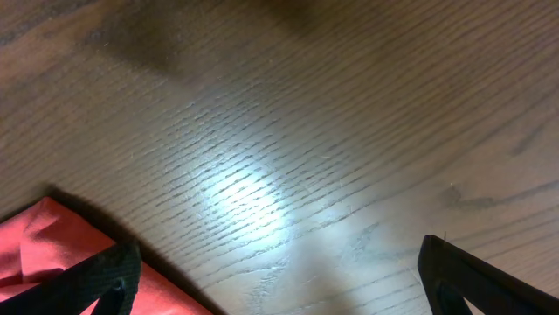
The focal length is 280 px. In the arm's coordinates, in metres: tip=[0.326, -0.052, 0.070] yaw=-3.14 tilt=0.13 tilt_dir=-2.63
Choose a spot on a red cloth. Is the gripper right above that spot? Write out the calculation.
Red cloth: at (49, 240)
Going straight down, the gripper lands at: (261, 164)
Error right in the image ≈ -0.120 m
Error up in the image ≈ -0.034 m
Image right, in the arm's axes = (cos(yaw), sin(yaw)) = (cos(-3.14), sin(-3.14)) = (-1.000, -0.002)
Image up, in the arm's axes = (-sin(yaw), cos(yaw)) = (0.002, -1.000)
Move = error right * image right + error up * image up = -0.120 * (-1.000, -0.002) + (-0.034) * (0.002, -1.000) = (0.120, 0.034) m
Target = tip + move = (0.326, -0.052) + (0.120, 0.034) = (0.446, -0.018) m
Distance to move = sqrt(0.120^2 + 0.034^2) = 0.125 m
Lined up (within 0.02 m)? 0.125 >= 0.02, so no
